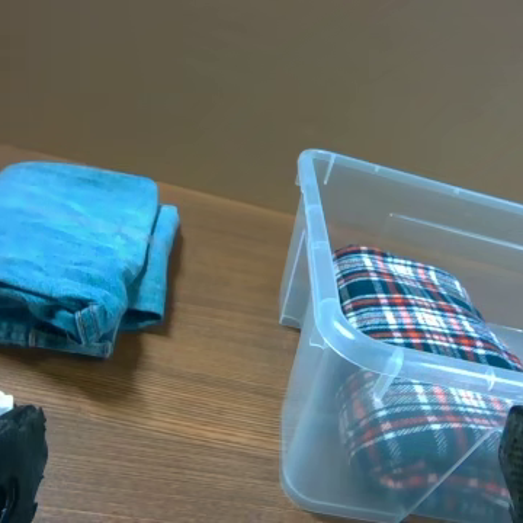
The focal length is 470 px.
From the fingertips, how far forward (along the gripper axis) is the plaid cloth @ x=407, y=305? I need it in mm. Number only.
243

How much lateral travel brings the tool tip in line with the plaid cloth @ x=407, y=305? I need it in mm.
100 to the right

